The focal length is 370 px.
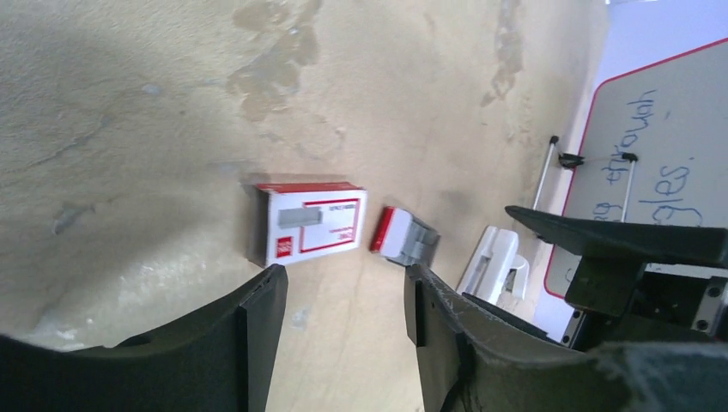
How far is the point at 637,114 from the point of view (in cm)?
60.6

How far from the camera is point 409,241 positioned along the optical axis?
0.288 metres

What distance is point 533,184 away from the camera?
583mm

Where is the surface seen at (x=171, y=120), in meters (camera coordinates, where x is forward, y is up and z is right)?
(0.140, 0.034, -0.076)

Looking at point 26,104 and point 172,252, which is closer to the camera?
point 26,104

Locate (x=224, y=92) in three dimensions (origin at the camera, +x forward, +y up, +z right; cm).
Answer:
(15.5, 4.9, -6.1)

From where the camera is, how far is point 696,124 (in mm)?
512

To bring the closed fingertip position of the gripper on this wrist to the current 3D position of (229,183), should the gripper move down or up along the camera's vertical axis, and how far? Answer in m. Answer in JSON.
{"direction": "up", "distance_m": 0.037}

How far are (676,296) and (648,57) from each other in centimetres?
74.2

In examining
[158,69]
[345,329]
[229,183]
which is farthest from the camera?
[345,329]

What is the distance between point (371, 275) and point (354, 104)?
125 mm

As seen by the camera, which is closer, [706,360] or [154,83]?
[706,360]

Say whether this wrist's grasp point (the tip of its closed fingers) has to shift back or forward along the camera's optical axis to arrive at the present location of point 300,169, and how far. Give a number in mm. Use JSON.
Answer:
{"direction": "forward", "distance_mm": 49}

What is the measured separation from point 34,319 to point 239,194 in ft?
0.275

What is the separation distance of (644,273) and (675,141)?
419mm

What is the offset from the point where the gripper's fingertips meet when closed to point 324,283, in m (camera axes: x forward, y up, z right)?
(0.086, -0.022, -0.021)

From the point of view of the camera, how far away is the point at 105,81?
122 mm

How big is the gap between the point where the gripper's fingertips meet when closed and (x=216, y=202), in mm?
68

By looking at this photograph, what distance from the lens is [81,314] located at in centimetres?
13.1

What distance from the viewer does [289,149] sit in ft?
0.620

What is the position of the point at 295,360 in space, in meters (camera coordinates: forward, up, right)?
(0.230, -0.094, -0.046)

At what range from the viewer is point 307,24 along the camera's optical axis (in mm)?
180

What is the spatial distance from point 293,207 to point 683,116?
0.624 metres

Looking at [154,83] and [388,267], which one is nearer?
[154,83]

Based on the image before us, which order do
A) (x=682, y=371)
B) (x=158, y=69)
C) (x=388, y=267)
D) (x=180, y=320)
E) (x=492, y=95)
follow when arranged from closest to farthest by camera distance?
(x=682, y=371), (x=180, y=320), (x=158, y=69), (x=388, y=267), (x=492, y=95)

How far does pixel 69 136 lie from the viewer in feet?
0.385

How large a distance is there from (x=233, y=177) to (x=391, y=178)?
0.415ft
